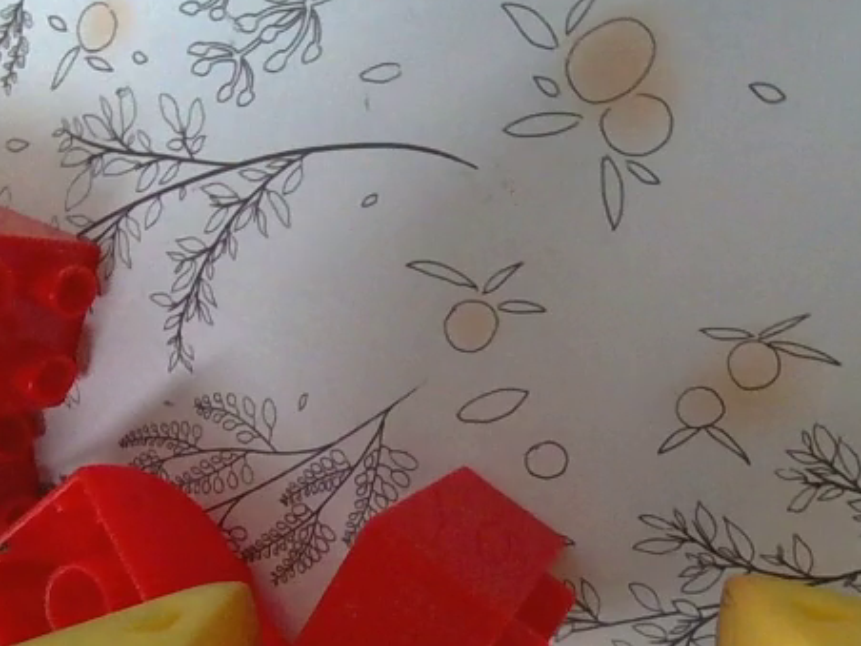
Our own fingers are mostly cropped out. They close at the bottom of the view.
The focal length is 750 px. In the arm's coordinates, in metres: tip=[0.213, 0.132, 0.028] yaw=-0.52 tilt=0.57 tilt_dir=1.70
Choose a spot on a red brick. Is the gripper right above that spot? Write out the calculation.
Red brick: at (431, 593)
Going straight down, the gripper lands at: (491, 620)
Gap right in the image ≈ -0.002 m
Gap up in the image ≈ 0.008 m
Image right, in the arm's axes = (cos(yaw), sin(yaw)) = (cos(-0.52), sin(-0.52)) = (0.868, -0.497)
Image up, in the arm's axes = (-sin(yaw), cos(yaw)) = (0.497, 0.868)
Move = gap right · image right + gap up · image up = -0.002 · (0.868, -0.497) + 0.008 · (0.497, 0.868) = (0.002, 0.008) m
Target = tip + move = (0.213, 0.132) + (0.002, 0.008) = (0.215, 0.140) m
Distance to move = √(0.002² + 0.008²) = 0.008 m
Lined up (within 0.02 m)? 0.008 < 0.02, so yes
